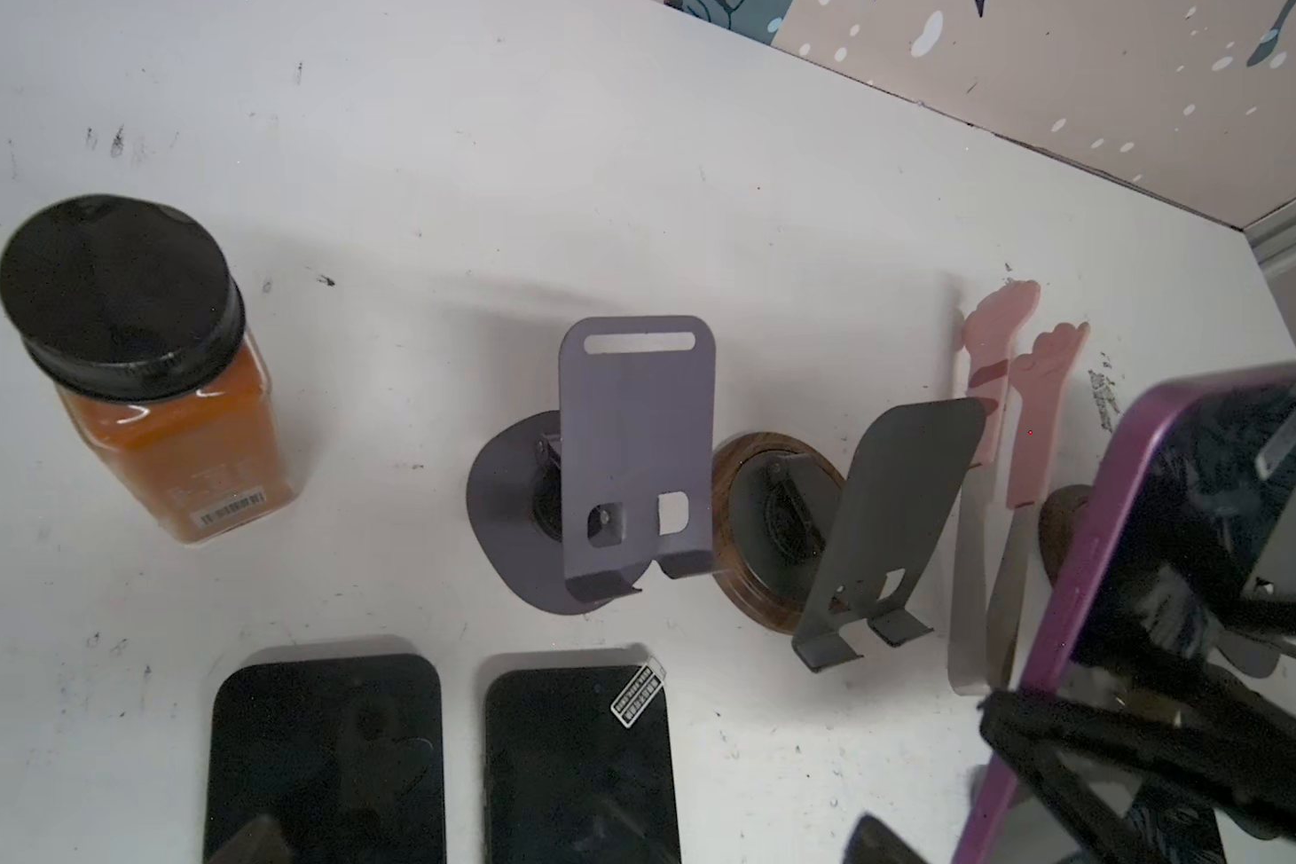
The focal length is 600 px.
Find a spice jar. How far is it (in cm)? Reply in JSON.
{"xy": [117, 288], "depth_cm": 12.5}
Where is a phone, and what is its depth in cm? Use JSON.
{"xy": [1212, 443], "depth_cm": 12.8}
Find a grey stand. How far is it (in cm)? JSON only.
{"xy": [573, 474], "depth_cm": 19.0}
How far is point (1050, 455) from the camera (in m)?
0.328
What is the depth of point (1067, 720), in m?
0.143
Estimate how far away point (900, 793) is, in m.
0.265
